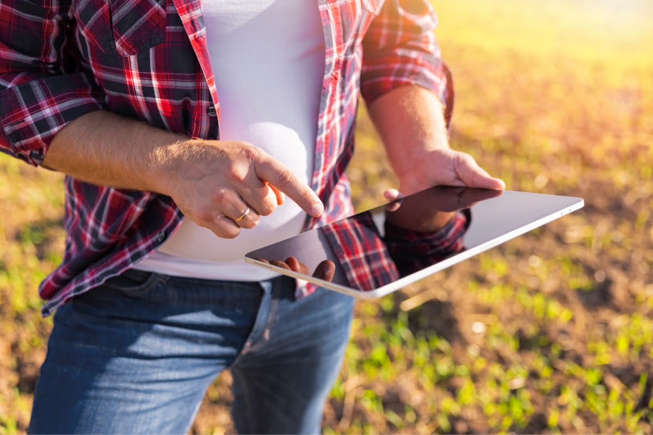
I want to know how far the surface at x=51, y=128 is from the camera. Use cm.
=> 87.8 centimetres
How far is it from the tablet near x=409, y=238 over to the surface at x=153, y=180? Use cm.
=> 23.8 centimetres
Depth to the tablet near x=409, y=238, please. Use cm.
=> 89.9 centimetres
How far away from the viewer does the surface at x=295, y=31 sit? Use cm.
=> 92.6 centimetres
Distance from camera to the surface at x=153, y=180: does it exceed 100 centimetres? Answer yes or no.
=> no
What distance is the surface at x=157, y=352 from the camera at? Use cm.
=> 94.6 centimetres
